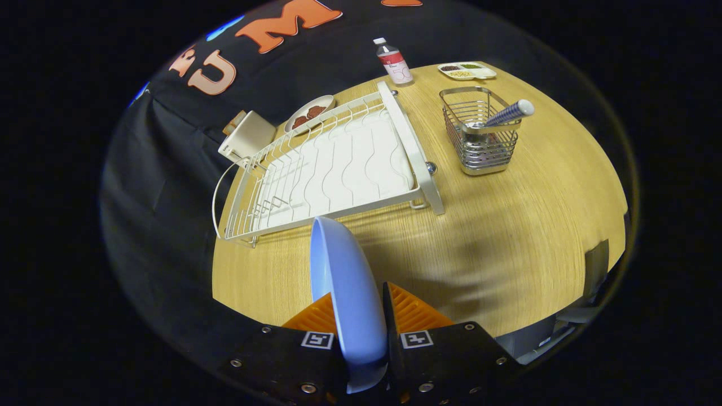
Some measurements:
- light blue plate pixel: <345, 282>
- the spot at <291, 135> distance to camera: 34 centimeters
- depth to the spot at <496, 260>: 16 centimeters
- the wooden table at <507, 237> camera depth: 16 centimeters
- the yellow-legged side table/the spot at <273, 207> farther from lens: not in view
